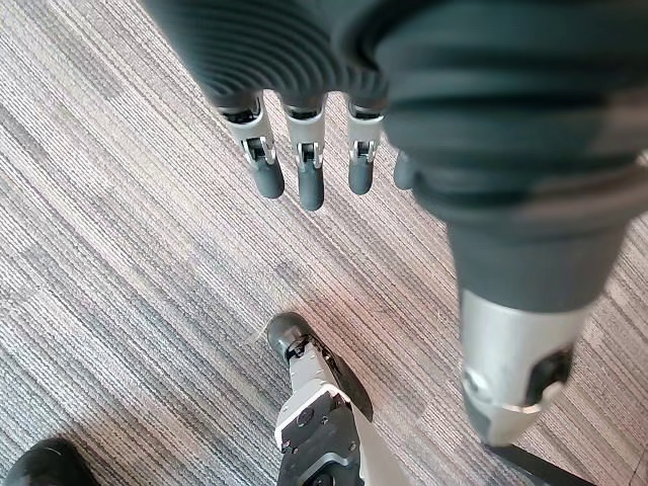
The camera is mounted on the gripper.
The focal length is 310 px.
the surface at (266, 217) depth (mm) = 464
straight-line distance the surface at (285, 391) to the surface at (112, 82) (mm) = 513
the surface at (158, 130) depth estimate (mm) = 451
